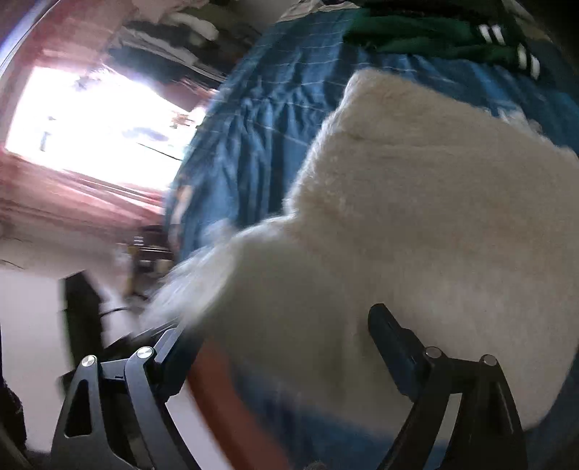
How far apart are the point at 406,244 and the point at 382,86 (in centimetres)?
12.2

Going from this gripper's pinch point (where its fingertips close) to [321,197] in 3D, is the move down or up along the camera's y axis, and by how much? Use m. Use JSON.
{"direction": "up", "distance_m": 0.070}

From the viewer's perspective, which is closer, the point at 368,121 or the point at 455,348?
the point at 455,348

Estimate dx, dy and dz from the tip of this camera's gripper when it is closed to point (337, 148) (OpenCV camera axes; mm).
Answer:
(35, -106, 17)

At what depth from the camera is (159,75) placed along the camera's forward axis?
1.088 meters

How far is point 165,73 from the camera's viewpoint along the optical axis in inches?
42.59

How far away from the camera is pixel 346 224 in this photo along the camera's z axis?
0.469 ft

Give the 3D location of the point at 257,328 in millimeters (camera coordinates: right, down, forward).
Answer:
(-17, 47, 119)

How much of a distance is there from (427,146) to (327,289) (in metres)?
0.119

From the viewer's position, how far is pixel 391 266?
0.129m

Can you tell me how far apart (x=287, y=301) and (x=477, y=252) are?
0.408 feet

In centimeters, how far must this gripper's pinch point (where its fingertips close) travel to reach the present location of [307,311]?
1.1

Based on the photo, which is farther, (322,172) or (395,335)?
(322,172)

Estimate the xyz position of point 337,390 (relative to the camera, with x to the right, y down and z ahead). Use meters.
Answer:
(0.031, 0.089, 0.114)

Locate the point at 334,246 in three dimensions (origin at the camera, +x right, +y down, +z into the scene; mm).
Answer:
(30, 1, 141)

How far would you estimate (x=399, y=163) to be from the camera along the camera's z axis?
5.07 inches

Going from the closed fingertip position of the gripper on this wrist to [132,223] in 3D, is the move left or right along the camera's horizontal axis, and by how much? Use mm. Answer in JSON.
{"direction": "left", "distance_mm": 1473}

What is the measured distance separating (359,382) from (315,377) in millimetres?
27

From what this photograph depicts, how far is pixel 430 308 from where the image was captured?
0.357 feet

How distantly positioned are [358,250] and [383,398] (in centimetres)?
9.7

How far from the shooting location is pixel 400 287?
0.403 feet

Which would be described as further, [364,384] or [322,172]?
[322,172]

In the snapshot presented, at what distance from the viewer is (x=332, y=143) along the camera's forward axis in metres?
0.148

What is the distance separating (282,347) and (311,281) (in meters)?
0.043

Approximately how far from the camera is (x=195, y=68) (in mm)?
1045
